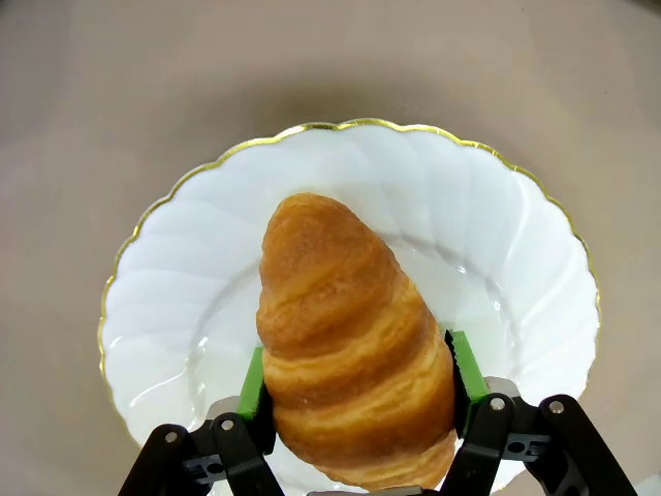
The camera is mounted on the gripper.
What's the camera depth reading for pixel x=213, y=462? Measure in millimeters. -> 91 millimetres.
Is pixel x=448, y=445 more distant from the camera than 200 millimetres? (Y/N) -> N.
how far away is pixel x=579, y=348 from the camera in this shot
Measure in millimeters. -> 141 millimetres.
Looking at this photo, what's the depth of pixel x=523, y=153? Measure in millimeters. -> 126 millimetres.
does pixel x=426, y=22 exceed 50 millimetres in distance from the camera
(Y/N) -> Y.
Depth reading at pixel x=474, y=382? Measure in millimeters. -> 107 millimetres.
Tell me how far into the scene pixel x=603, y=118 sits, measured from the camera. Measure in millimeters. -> 121 millimetres.
